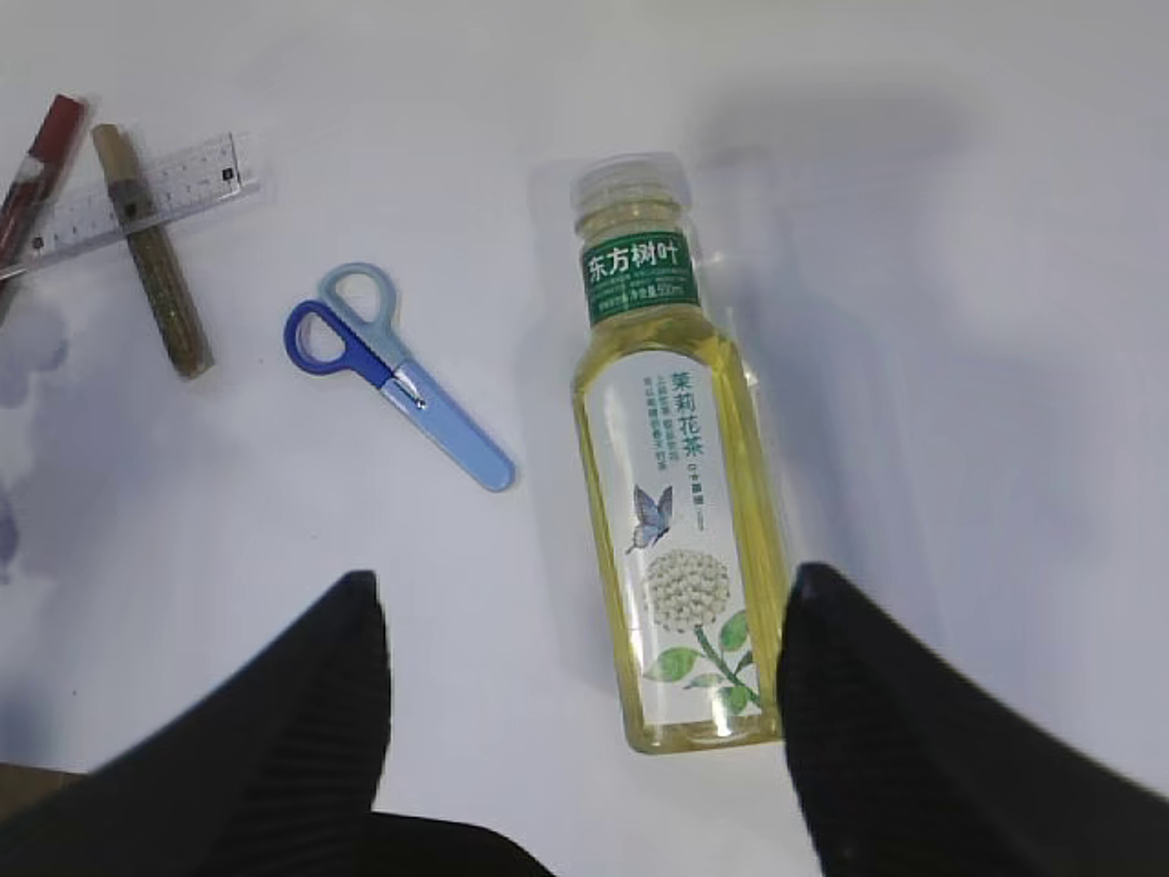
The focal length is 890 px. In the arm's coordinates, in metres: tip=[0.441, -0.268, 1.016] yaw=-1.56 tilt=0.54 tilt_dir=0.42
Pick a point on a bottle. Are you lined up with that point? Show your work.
Bottle: at (674, 517)
Where the gripper would land: (691, 518)
Gap right in the picture ≈ -0.006 m
Gap up in the picture ≈ 0.000 m
Picture right, in the arm's axes = (cos(yaw), sin(yaw)) = (cos(-1.56), sin(-1.56)) = (0.011, -1.000)
Picture up, in the arm's axes = (-sin(yaw), cos(yaw)) = (1.000, 0.011)
Move = gap right * picture right + gap up * picture up = -0.006 * (0.011, -1.000) + 0.000 * (1.000, 0.011) = (0.000, 0.006) m
Goal = tip + move = (0.441, -0.268) + (0.000, 0.006) = (0.441, -0.262) m
Distance to move = sqrt(0.000^2 + 0.006^2) = 0.006 m
Lined up (within 0.02 m)? 0.006 < 0.02, so yes
